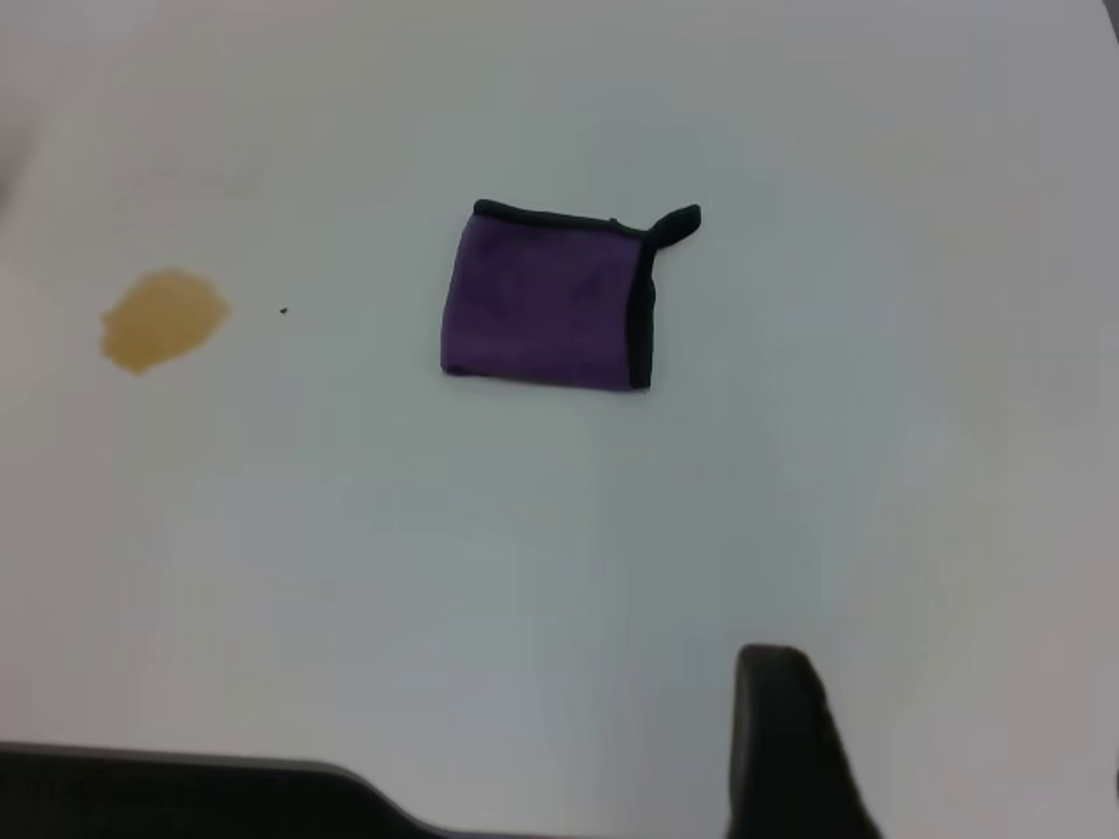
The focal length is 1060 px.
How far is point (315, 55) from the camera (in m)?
0.708
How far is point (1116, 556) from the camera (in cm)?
51.9
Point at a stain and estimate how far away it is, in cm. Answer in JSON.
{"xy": [163, 318], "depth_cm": 59.3}
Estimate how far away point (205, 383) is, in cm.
57.1
